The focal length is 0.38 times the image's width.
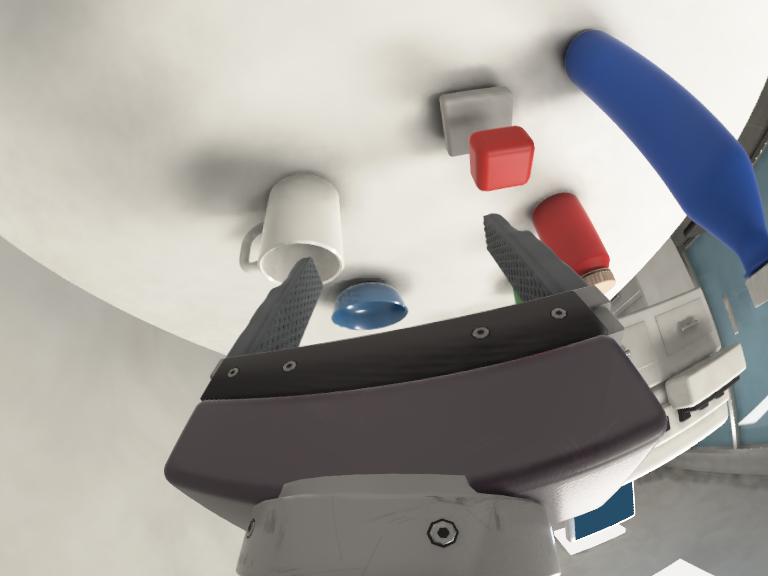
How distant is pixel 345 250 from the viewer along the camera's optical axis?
15.27 inches

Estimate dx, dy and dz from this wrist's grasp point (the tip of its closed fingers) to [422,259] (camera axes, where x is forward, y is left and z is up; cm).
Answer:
(24.8, -4.7, 2.0)

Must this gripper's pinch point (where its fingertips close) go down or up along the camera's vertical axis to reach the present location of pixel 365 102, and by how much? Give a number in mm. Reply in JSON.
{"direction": "up", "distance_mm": 126}

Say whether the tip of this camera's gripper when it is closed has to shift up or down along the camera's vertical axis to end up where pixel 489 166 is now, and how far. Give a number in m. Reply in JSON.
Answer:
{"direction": "up", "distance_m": 0.059}

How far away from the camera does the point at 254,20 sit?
12.6cm

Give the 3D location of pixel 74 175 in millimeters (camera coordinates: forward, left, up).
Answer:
(174, 334, 121)

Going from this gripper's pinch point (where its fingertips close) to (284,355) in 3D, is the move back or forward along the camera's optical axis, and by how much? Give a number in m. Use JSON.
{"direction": "back", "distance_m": 0.104}

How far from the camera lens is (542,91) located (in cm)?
19.5

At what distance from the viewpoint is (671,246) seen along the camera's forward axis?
182.8cm

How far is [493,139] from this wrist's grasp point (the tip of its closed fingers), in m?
0.100

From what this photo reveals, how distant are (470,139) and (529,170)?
0.049m

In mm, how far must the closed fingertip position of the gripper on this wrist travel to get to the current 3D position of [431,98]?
138

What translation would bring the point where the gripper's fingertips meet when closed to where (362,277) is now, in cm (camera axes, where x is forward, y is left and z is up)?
(27.4, 4.3, -0.6)

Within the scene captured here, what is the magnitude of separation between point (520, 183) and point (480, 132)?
0.163 feet

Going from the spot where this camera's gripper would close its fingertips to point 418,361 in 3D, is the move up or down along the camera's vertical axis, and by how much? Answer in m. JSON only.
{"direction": "down", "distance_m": 0.039}

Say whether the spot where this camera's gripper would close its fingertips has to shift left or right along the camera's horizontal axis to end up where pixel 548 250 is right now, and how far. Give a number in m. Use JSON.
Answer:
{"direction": "right", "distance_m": 0.060}

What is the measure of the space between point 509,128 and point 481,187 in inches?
1.93

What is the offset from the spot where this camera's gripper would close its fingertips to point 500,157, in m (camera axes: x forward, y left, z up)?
(-0.013, -0.067, 0.064)

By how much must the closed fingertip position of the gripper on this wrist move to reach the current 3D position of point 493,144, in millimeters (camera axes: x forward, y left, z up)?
(-16, -62, 71)

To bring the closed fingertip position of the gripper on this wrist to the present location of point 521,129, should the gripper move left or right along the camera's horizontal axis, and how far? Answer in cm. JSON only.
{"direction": "right", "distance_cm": 8.6}
